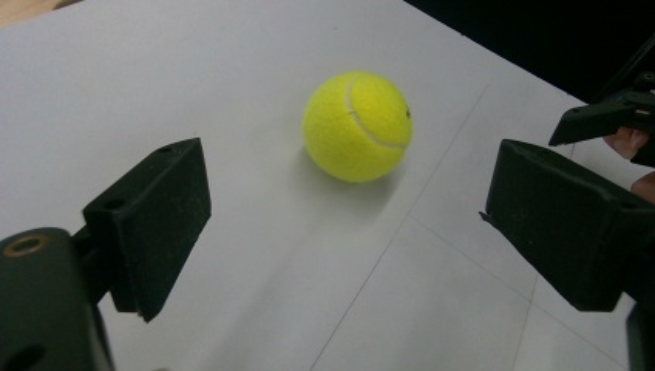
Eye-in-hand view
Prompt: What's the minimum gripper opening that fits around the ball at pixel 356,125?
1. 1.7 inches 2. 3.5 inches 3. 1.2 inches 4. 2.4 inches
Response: 4

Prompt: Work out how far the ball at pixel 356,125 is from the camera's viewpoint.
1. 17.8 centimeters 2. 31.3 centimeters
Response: 1

